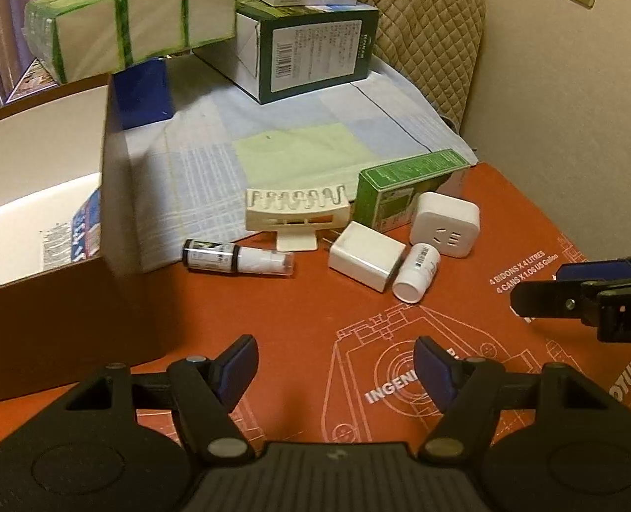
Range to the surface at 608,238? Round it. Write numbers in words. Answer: Sixty-nine centimetres.
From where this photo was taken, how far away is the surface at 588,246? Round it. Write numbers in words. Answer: Seventy-five centimetres.
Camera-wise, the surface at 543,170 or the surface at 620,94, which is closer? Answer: The surface at 620,94.
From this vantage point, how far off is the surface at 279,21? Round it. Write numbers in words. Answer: Thirty-nine centimetres.
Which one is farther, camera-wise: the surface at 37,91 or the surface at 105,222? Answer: The surface at 37,91.
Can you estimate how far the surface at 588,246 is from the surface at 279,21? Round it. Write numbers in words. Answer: Eighty-six centimetres.
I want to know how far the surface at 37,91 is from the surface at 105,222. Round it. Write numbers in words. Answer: Thirty-three centimetres.
